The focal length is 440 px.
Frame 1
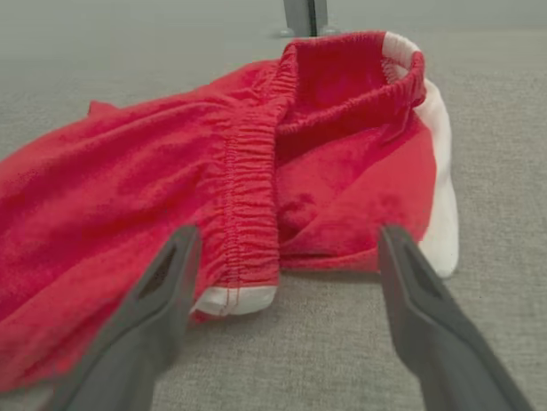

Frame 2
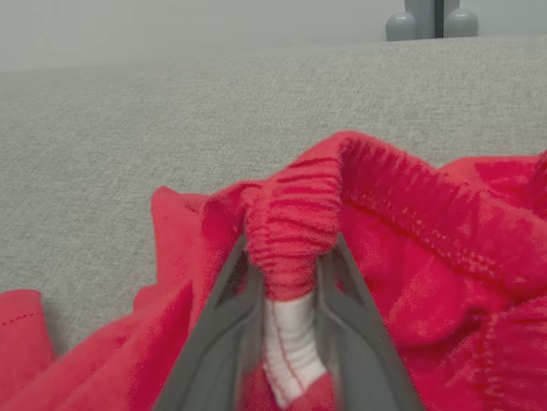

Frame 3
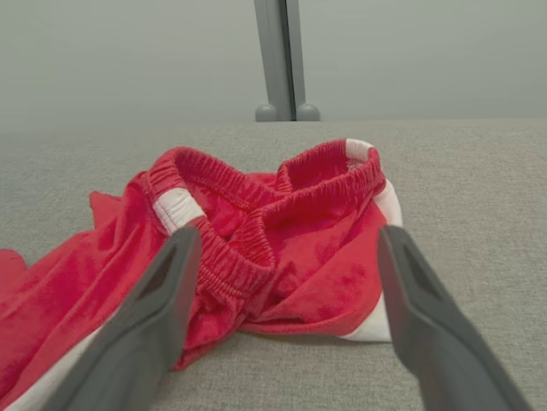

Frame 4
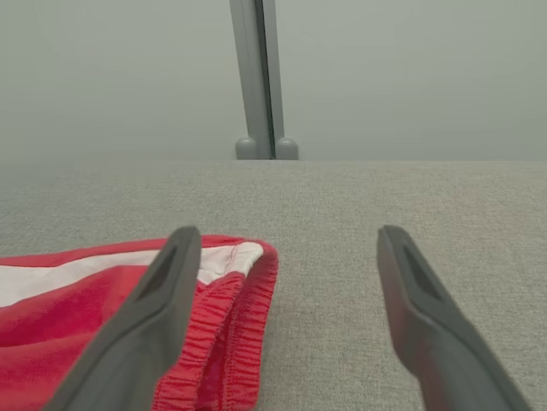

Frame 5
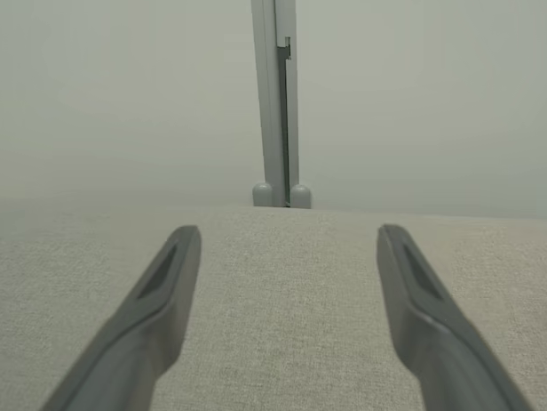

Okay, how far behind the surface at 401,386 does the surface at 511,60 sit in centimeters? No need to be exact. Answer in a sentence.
The difference in camera distance, the surface at 511,60 minus the surface at 401,386, is 38 centimetres.
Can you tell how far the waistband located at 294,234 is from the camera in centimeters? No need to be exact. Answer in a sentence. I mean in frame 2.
Along the camera's viewing axis, the waistband located at 294,234 is 9 centimetres out.
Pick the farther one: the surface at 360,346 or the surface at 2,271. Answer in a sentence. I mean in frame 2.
Comparing the surface at 360,346 with the surface at 2,271, the object at greater depth is the surface at 2,271.
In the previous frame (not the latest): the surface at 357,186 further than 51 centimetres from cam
No
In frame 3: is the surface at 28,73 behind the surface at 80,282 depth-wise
Yes
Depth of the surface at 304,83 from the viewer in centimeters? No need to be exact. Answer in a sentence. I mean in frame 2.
Measured from the camera, the surface at 304,83 is 25 centimetres away.
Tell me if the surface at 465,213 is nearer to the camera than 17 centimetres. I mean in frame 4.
No
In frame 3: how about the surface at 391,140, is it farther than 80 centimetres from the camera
No
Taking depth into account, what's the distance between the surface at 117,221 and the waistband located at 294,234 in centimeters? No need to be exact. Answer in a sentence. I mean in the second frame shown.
The distance from the surface at 117,221 to the waistband located at 294,234 is 13 centimetres.
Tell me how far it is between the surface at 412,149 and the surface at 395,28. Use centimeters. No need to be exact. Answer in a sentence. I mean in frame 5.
A straight line from the surface at 412,149 to the surface at 395,28 would be 20 centimetres long.
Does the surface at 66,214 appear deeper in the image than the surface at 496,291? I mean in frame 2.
Yes
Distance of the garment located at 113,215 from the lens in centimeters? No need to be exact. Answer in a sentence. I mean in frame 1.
The garment located at 113,215 appears at a camera distance of 16 centimetres.
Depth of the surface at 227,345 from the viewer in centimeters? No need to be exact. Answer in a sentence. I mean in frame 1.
Relative to the camera, the surface at 227,345 sits at a depth of 16 centimetres.
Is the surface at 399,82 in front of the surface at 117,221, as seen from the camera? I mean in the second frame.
No
